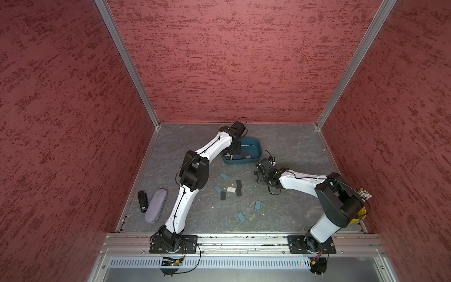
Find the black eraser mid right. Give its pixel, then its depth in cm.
(246, 155), 101.8 cm
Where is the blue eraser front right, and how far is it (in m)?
(258, 204), 0.867 m
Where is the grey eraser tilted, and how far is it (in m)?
(265, 197), 0.896 m
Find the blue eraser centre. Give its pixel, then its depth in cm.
(217, 188), 91.7 cm
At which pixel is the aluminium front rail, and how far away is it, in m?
(245, 245), 0.768 m
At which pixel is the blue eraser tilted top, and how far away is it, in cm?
(224, 176), 96.2 cm
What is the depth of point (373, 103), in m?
0.807
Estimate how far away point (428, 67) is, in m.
0.581
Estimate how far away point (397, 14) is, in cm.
69.3
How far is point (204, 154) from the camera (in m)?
0.619
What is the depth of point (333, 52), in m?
0.878
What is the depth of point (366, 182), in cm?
84.5
